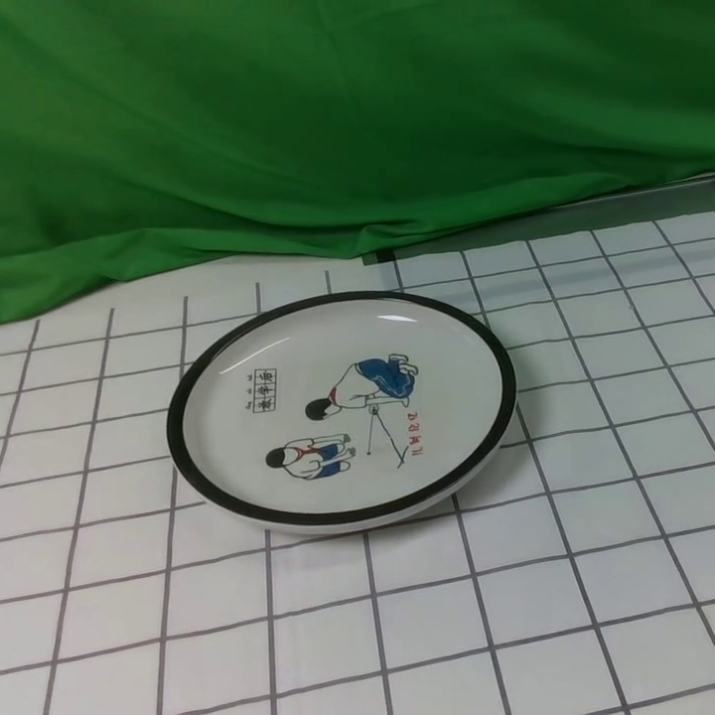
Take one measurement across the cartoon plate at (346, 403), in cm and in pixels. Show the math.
True size ≈ 18.4 cm
Edge pixels: (168, 439), (514, 386)
Size in the image = √((514 − 168)² + (439 − 386)²) = 350 px
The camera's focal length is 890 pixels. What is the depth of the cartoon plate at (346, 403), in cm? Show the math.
Depth = focal length × true size ÷ size in the image = 890 × 18.4 ÷ 350 = 46.8 cm
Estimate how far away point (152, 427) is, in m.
0.509
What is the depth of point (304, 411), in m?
0.503
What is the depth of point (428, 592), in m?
0.416
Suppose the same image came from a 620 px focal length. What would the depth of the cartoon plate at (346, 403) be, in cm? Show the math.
Depth = focal length × true size ÷ size in the image = 620 × 18.4 ÷ 350 = 32.6 cm
